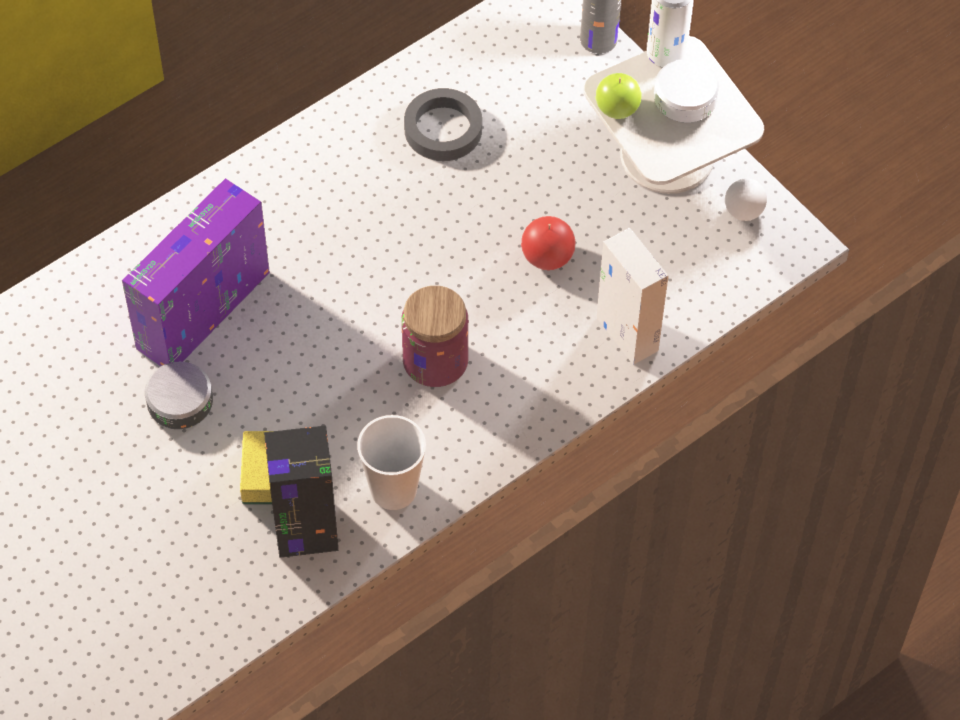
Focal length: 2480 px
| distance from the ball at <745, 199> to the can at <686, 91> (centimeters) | 16 |
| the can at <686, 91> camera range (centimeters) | 327 |
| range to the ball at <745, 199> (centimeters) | 330 |
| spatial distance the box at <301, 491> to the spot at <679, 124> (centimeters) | 76 |
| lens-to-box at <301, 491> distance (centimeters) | 293 |
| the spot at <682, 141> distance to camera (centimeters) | 327 |
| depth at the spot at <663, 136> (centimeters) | 328 |
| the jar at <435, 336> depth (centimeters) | 310 |
